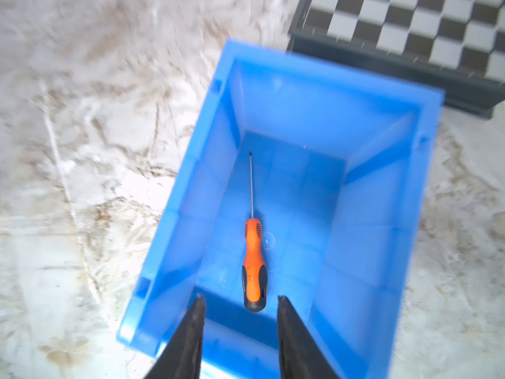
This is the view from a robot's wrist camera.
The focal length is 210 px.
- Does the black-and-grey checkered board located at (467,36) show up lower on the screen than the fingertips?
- No.
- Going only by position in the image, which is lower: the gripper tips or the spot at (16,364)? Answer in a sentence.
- In the image, the spot at (16,364) appears lower than the gripper tips.
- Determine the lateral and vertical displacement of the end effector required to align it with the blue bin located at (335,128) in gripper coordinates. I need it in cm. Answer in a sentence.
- It's 8.8cm to the right and 4.5cm up in the gripper's frame.
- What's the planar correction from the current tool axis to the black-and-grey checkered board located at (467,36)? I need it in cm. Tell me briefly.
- You'd move 24.0cm to the right and 11.9cm up.
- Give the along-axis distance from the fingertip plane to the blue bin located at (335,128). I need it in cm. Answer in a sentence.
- Along the tool axis, the blue bin located at (335,128) sits beyond the tool tip by 13.3cm.
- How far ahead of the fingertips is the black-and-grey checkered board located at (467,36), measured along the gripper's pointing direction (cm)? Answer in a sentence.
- The along-axis distance from the fingertips to the black-and-grey checkered board located at (467,36) works out to 20.1cm.
